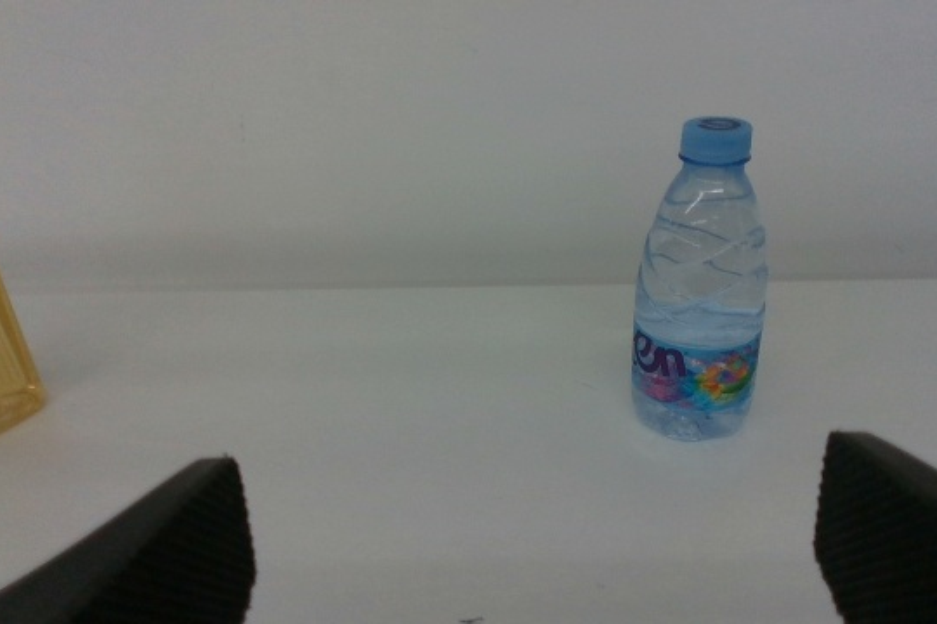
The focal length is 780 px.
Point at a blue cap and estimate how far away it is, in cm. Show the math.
Location: (717, 137)
Edge pixels: (682, 140), (750, 140)
Apparent size = 750 - 682 = 68 px
True size ≈ 3.0 cm
Distance from the camera = focal length · true size / apparent size = 780 · 3.0 / 68 = 34.4 cm
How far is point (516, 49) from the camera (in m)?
0.580
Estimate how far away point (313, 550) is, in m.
0.364
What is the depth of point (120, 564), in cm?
9.2
